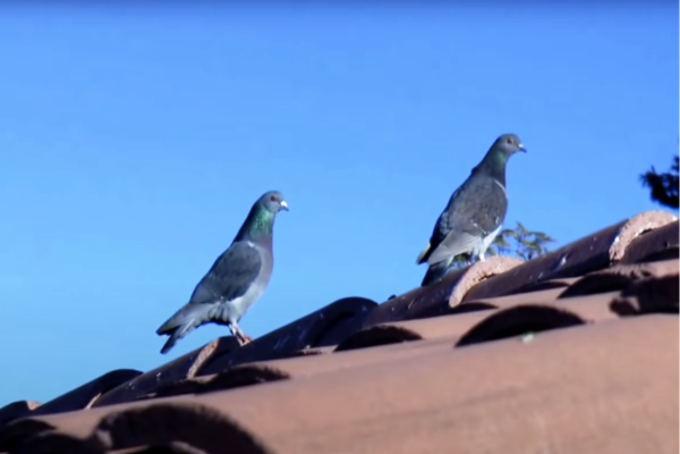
For this image, determine the depth of the dark grey pigeon at 231,277.
Depth: 2.72 metres.
For this image, determine the depth of the point at 185,324.
Depth: 2.69 metres.
For this image, determine the depth of the point at 649,372.
Depth: 1.18 metres.
For this image, determine the depth of the point at 668,385.
Depth: 1.18 metres.
For this image, determine the depth of the point at 251,289.
Depth: 2.72 metres.
How far is the dark grey pigeon at 231,277 to the point at 668,385?
Just about 1.58 metres.
Roughly how far is the point at 649,372 from the point at 185,324 in the actual scene?
Looks like 1.57 metres.
